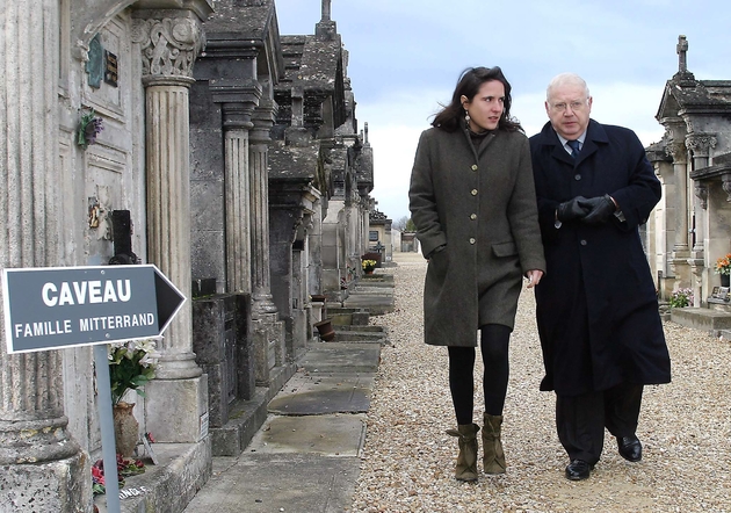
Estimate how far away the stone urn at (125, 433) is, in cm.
469.9
